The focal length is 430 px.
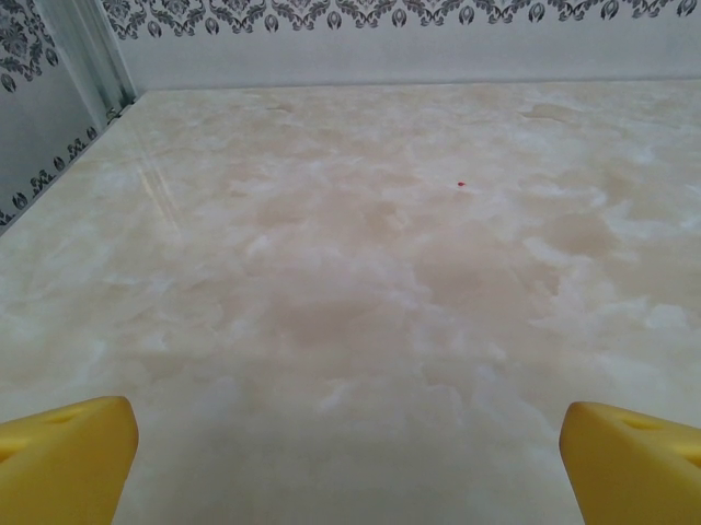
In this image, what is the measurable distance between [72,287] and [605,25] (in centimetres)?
46.0

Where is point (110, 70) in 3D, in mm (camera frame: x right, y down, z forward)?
(-240, -201, 439)

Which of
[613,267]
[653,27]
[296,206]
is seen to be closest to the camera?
[613,267]

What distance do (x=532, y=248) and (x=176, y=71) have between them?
15.78 inches

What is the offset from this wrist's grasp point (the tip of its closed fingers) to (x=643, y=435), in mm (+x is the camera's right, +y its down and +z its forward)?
(51, -5, -20)

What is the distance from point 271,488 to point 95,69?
1.479ft

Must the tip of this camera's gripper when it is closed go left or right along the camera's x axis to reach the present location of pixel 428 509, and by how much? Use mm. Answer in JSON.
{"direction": "right", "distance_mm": 28}

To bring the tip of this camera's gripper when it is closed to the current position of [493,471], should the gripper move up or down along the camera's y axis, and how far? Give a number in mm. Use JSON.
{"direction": "down", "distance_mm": 39}

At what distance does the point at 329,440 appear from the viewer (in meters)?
0.17

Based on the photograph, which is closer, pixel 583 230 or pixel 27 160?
pixel 583 230

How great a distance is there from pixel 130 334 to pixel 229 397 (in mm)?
66

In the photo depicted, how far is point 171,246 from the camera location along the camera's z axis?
254mm

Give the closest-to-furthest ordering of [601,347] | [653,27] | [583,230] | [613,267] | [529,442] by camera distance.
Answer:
[529,442] → [601,347] → [613,267] → [583,230] → [653,27]

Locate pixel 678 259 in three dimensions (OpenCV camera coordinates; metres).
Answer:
(0.170, -0.003, 0.216)

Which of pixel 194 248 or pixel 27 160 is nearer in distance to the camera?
pixel 194 248

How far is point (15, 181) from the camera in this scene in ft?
1.20

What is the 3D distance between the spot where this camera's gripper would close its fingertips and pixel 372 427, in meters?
0.08

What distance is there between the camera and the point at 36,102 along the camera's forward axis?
38.2 cm

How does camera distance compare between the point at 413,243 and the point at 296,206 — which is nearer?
the point at 413,243

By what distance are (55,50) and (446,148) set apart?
37.7cm

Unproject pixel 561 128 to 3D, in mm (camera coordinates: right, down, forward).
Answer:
(160, -101, 314)

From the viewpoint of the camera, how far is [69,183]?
12.26 inches

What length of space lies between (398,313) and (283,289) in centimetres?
6.1

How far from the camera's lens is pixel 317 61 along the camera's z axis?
1.395ft

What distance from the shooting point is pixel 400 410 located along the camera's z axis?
172mm

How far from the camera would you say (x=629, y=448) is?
7.3 cm

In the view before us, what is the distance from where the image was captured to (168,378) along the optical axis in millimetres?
190
